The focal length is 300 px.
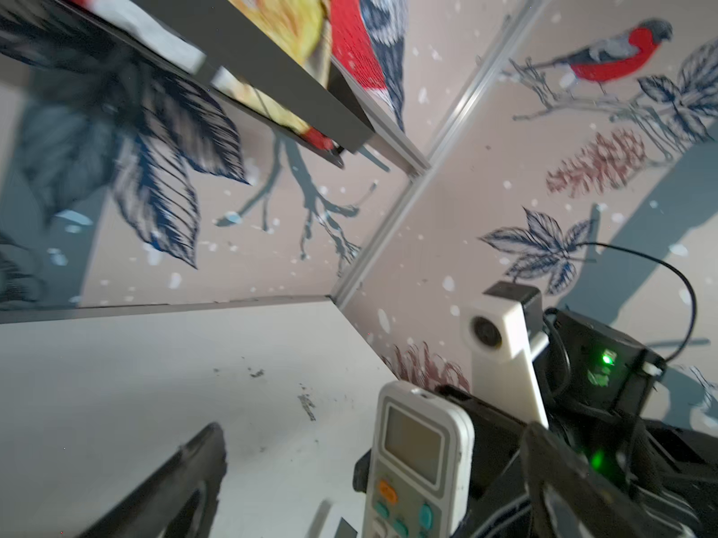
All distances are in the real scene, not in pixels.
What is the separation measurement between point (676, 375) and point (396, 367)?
0.545m

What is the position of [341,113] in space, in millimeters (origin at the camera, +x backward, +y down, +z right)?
(-312, -151, -17)

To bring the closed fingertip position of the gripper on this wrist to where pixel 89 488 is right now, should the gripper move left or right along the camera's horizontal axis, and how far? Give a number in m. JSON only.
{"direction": "left", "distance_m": 0.238}

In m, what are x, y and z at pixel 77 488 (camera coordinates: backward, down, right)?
(-0.274, 0.176, -0.241)

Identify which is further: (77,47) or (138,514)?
(77,47)

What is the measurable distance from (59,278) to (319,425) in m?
0.388

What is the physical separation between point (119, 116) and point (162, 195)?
0.334ft

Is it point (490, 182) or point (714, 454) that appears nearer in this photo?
point (714, 454)

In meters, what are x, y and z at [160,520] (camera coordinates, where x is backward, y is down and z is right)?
(-0.070, 0.052, -0.044)

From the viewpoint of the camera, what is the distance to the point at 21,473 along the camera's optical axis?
0.860 ft

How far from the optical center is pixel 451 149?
2.434 ft

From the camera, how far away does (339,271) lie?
0.847m

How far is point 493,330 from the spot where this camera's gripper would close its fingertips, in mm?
114

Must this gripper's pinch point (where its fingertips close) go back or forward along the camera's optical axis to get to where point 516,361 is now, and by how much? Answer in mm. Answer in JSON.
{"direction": "forward", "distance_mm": 85}

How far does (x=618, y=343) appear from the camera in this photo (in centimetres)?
20.7

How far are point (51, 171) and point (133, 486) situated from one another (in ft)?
1.019

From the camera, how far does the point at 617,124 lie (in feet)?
1.826

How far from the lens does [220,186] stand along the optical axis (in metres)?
0.469

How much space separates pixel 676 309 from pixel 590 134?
1.112ft

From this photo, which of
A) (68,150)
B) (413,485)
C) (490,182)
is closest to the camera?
(413,485)

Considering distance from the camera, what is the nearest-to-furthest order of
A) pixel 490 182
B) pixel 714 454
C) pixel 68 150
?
pixel 714 454, pixel 68 150, pixel 490 182

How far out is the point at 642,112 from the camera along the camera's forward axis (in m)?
0.536

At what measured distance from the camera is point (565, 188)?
23.69 inches

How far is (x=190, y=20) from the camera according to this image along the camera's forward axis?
0.195 m

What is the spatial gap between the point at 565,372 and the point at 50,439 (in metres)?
0.444

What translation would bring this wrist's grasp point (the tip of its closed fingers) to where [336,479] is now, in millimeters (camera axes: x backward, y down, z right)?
(-329, 222, -33)

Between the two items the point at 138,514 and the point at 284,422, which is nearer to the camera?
the point at 138,514
